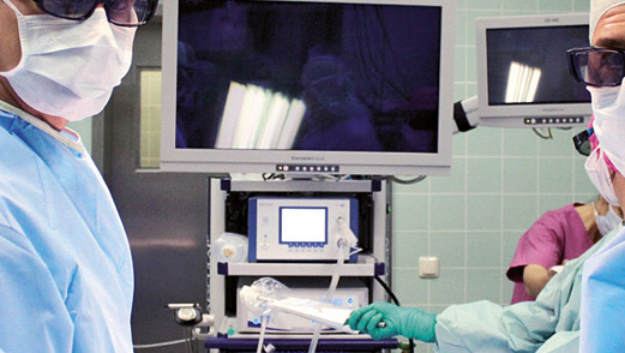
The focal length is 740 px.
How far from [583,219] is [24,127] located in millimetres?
2273

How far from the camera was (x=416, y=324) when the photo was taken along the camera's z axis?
1.90 meters

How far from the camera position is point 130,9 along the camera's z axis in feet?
3.62

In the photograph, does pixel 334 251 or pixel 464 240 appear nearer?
pixel 334 251

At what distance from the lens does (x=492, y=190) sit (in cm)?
356

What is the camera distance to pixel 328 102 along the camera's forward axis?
2.14 meters

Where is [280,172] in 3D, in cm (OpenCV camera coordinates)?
(-9, -1, 214)

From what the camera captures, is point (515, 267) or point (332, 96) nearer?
point (332, 96)

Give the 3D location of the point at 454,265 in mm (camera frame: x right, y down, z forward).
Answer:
(679, 429, 3533)

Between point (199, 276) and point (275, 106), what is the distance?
5.71ft

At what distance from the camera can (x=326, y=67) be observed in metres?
2.13

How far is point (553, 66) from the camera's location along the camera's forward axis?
87.2 inches

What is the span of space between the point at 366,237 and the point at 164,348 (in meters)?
1.71

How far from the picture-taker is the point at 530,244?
9.15ft

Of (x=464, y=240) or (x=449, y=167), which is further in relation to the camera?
(x=464, y=240)

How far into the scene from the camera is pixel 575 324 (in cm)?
161

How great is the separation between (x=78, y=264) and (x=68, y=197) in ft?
0.51

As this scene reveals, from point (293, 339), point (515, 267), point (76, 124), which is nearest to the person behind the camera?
point (293, 339)

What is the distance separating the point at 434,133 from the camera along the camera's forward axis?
7.08 feet

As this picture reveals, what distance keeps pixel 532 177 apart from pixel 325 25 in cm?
183

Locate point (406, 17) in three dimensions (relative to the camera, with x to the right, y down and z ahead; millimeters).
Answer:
(268, -455, 2136)

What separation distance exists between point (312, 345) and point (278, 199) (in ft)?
1.41

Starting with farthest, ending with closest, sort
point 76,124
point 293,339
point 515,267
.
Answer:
point 76,124
point 515,267
point 293,339
